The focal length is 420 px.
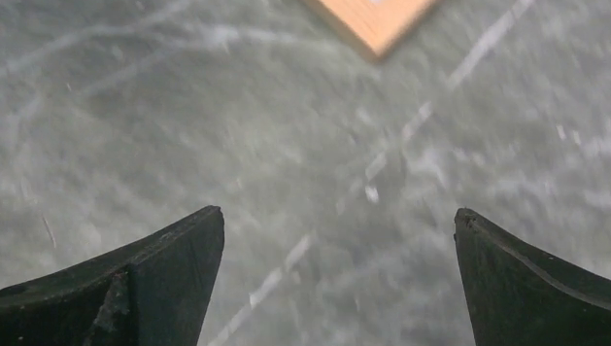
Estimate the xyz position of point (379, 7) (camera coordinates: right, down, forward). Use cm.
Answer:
(4.0, -8.9, 22.2)

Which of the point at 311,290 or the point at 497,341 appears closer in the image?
the point at 497,341

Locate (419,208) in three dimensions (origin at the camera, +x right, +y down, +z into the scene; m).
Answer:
(0.064, 0.020, 0.233)

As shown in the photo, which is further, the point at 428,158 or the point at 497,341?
the point at 428,158

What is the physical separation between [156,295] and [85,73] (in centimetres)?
17.6

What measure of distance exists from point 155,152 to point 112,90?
0.040m

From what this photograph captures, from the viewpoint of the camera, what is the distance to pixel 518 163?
0.772 ft

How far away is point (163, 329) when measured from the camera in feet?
0.356

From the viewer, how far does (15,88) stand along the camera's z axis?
23.6cm

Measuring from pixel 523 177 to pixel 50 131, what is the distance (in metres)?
0.261

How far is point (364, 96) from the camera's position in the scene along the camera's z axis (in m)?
0.237

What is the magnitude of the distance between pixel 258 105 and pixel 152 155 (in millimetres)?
62

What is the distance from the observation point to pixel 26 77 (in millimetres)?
237

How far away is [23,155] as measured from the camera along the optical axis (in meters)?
0.234

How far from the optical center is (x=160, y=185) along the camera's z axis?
0.233 meters

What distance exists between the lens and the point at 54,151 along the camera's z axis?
0.234 meters

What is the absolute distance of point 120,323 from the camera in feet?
0.295

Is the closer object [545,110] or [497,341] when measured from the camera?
[497,341]

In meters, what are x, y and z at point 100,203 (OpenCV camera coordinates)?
(-0.105, 0.016, 0.232)

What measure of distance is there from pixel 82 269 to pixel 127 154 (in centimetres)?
15.0

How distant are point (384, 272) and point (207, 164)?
11.3cm
